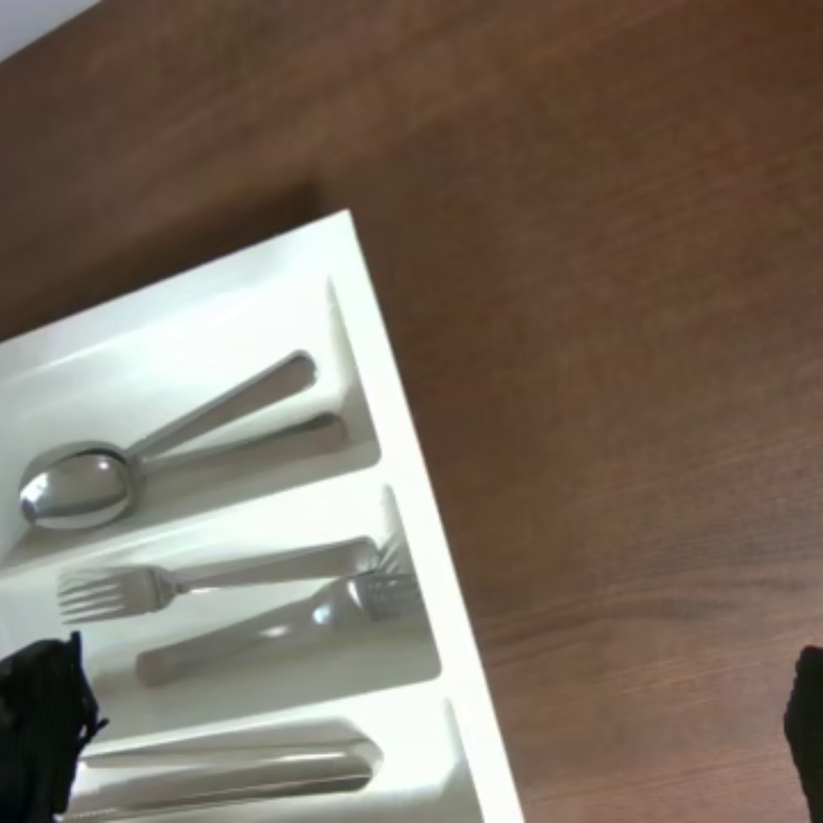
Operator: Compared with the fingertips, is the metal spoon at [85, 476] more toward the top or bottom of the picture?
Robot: Top
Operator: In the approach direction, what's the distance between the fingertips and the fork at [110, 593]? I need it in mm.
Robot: 270 mm
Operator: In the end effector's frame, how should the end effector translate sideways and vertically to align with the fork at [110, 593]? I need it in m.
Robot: Left 0.187 m, down 0.202 m
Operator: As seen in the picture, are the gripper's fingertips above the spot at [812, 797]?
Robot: Yes
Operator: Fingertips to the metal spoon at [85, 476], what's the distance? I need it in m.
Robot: 0.375 m
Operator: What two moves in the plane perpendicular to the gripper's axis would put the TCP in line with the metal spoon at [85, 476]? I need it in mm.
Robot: Left 197 mm, down 136 mm
